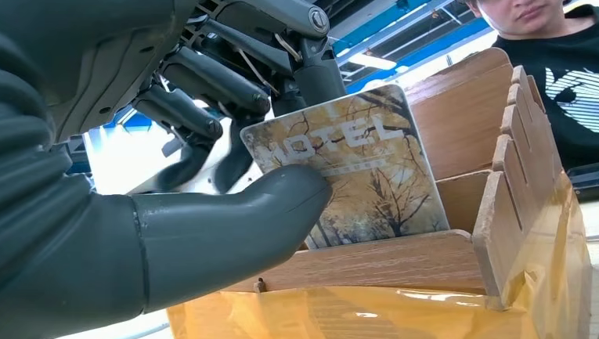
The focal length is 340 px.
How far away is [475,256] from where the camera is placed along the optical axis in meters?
0.083

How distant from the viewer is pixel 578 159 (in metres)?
0.567

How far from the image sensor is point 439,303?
0.090 metres

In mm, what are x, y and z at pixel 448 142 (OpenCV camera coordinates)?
(86, -15, 194)

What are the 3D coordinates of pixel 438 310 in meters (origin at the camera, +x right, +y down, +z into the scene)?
(0.038, 0.039, 0.091)

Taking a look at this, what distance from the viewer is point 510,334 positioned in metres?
0.080

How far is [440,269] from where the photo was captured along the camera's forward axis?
0.091 meters

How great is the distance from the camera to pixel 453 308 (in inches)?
3.47

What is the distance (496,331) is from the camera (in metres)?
0.082

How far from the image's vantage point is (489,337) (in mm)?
83

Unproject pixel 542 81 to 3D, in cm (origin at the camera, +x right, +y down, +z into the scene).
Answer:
(43.1, -15.7, 58.9)

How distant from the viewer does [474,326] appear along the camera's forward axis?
0.086 meters
